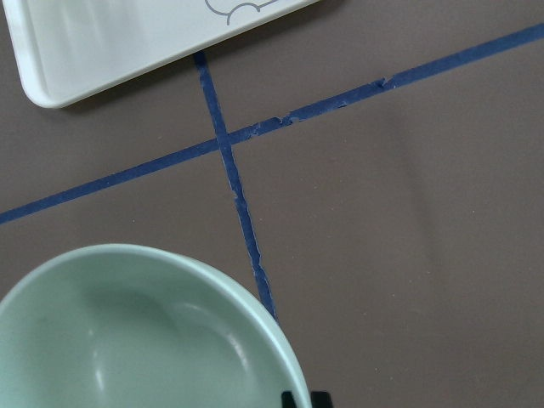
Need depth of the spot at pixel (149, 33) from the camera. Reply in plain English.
I'd say 33.5 cm.
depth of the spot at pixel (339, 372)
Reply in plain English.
Its depth is about 30.1 cm.
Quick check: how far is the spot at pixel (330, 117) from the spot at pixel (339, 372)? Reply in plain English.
I get 19.6 cm.
